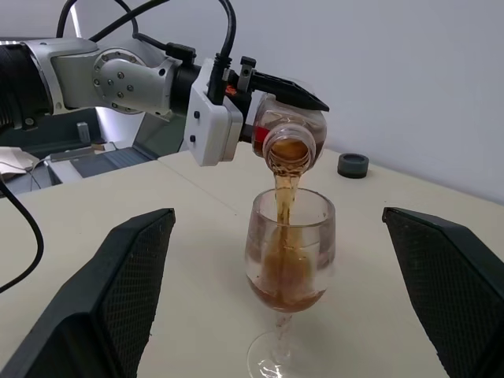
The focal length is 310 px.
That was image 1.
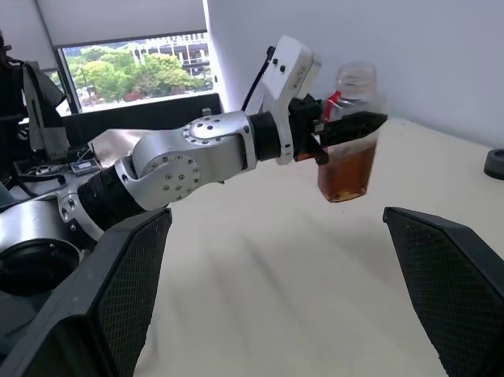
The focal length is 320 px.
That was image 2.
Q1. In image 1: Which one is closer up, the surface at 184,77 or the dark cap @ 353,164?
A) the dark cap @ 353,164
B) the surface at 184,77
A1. B)

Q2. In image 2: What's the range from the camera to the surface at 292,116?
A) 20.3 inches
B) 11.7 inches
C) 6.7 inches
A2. B)

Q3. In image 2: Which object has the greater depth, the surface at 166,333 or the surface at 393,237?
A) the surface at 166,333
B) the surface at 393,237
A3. A)

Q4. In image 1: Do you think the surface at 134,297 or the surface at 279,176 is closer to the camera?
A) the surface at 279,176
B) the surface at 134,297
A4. B)

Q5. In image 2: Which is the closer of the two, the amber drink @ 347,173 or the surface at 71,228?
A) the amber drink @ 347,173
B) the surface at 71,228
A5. B)

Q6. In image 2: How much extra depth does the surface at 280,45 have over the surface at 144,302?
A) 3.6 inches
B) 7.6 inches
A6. B)

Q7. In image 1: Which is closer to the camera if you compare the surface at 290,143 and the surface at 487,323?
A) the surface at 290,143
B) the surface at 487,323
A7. B)

